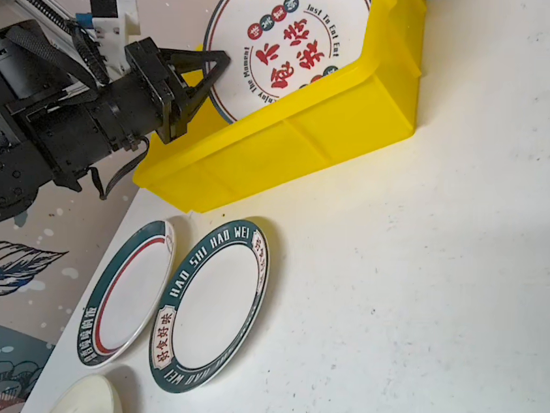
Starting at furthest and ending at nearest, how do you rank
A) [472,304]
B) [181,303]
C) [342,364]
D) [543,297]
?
[181,303] → [342,364] → [472,304] → [543,297]

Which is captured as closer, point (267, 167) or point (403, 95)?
point (403, 95)

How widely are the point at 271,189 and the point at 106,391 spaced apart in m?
0.277

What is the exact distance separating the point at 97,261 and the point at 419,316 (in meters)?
0.707

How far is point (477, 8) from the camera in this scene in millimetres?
430

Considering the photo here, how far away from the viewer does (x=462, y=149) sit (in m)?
0.353

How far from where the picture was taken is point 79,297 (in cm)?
83.8

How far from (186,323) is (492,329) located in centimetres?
33.4

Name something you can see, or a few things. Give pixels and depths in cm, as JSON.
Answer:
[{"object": "striped-rim plate", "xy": [128, 291], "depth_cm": 63.6}]

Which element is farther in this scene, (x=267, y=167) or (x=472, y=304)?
(x=267, y=167)

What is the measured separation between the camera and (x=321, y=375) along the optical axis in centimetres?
33.9

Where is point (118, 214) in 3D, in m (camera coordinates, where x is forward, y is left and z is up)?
(0.895, 0.297, -0.016)

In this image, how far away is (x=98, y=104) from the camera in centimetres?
44.1

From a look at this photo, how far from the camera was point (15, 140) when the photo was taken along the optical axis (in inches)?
15.78

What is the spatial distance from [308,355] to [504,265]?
0.168 metres

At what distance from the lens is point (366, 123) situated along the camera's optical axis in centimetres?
39.7

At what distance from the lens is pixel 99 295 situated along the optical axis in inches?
26.70

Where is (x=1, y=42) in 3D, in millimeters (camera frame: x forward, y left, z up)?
(394, 222, 126)
